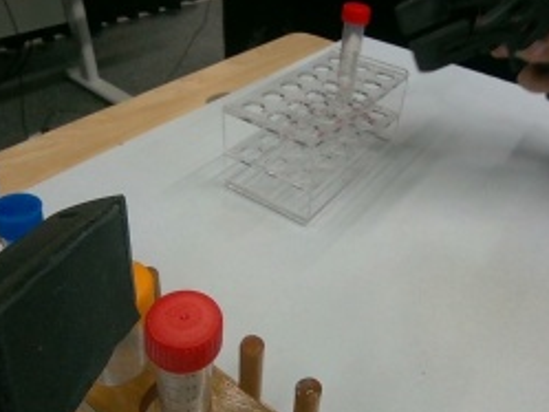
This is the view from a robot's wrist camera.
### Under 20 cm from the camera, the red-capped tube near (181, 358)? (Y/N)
Y

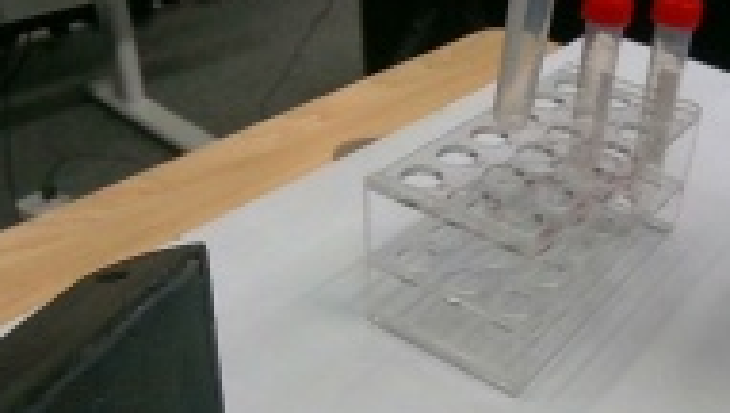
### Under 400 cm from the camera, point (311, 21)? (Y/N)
Y

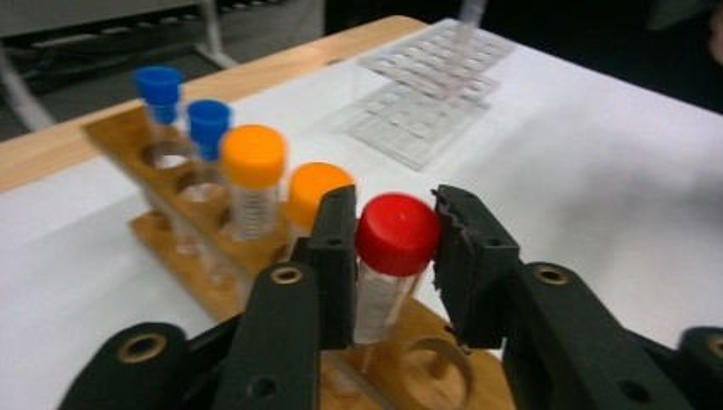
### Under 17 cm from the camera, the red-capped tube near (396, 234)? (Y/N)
Y

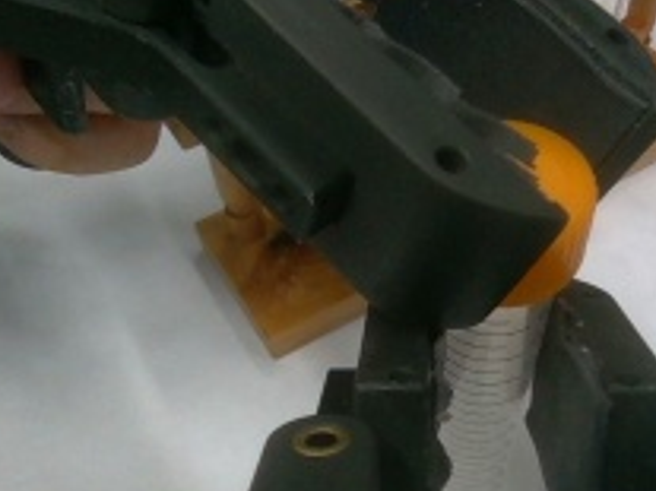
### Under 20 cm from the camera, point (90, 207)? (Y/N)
N

